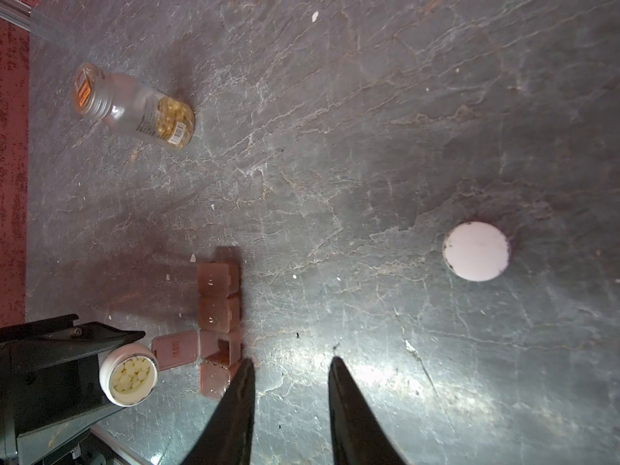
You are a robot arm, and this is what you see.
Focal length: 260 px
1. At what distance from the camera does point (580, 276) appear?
approximately 14.9 cm
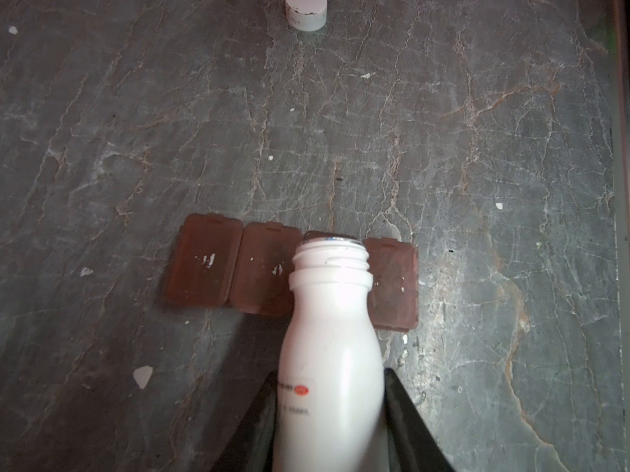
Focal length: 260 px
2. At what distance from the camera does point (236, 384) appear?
approximately 12.9 cm
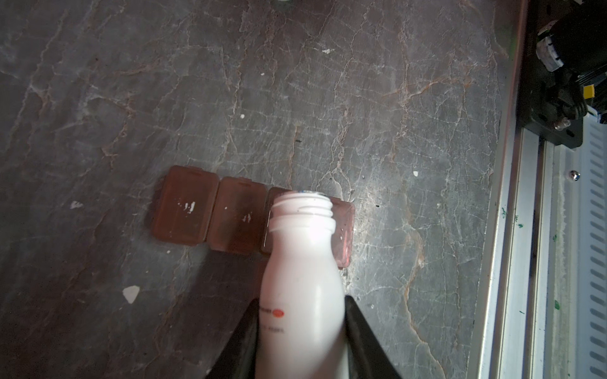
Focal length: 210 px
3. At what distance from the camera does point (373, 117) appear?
approximately 18.5 cm
